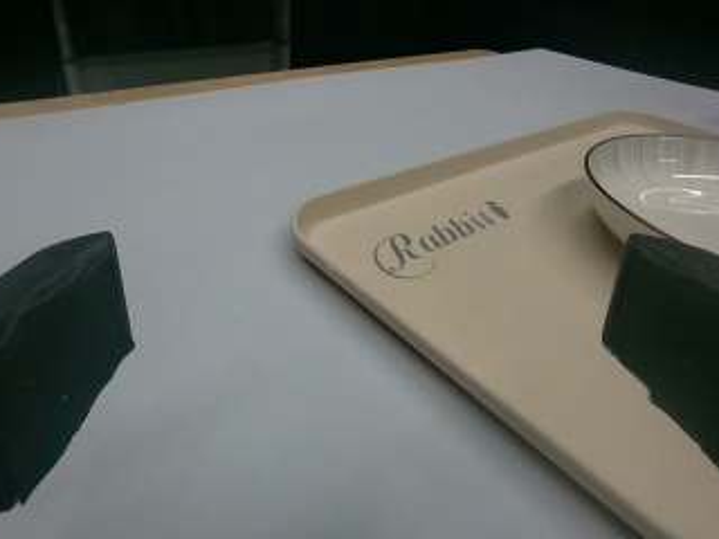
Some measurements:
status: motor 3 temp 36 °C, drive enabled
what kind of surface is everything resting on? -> a plain white tabletop
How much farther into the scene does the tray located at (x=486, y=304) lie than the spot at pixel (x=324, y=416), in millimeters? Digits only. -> 55
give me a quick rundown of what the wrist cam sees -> A beige tray with dark lettering sits on a white surface, with a shallow dish on it at the right. Two dark gripper fingers show at the left and right edges. The background is dark.
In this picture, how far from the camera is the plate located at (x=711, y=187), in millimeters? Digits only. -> 321
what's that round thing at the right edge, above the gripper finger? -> a shallow white dish with a dark rim
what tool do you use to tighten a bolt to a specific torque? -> a torque wrench
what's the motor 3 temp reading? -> Motor 3 is at 36 °C.
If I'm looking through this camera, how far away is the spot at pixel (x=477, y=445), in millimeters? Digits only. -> 153
